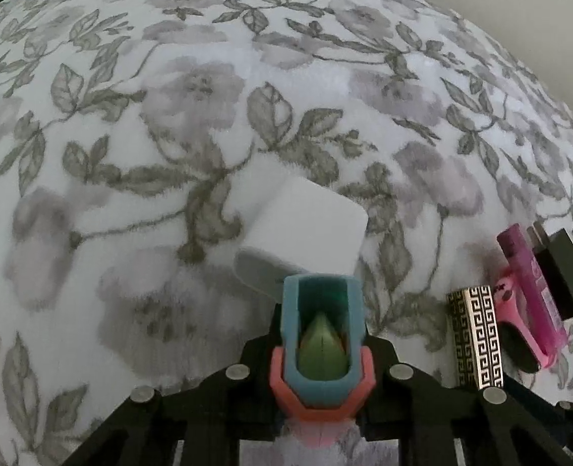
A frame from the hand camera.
[INFO] sensor-to-point at x=79, y=238 distance: 124 millimeters.
[INFO] the point at x=461, y=79 depth value: 227 millimeters.
[INFO] the point at x=548, y=90 depth value: 285 millimeters.
